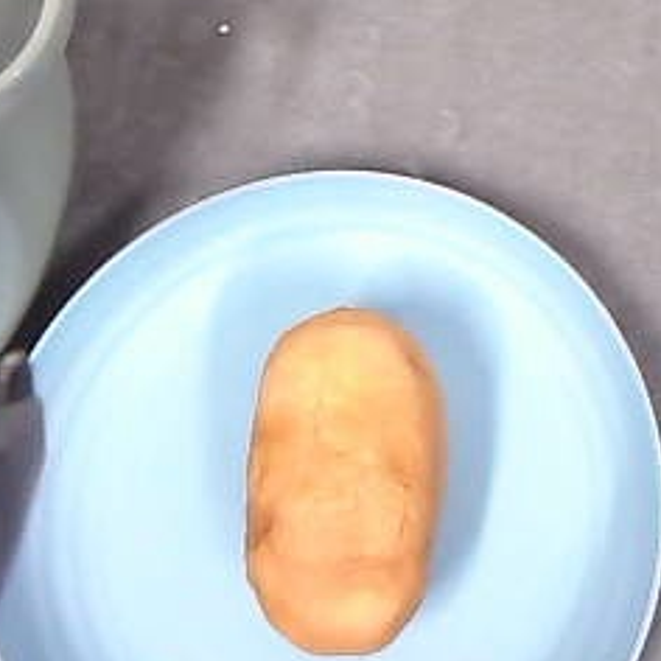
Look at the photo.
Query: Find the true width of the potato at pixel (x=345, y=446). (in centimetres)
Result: Approx. 5.1 cm
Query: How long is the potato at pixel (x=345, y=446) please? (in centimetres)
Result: Approx. 9.1 cm
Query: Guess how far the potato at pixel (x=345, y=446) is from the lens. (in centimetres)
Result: Approx. 33.9 cm
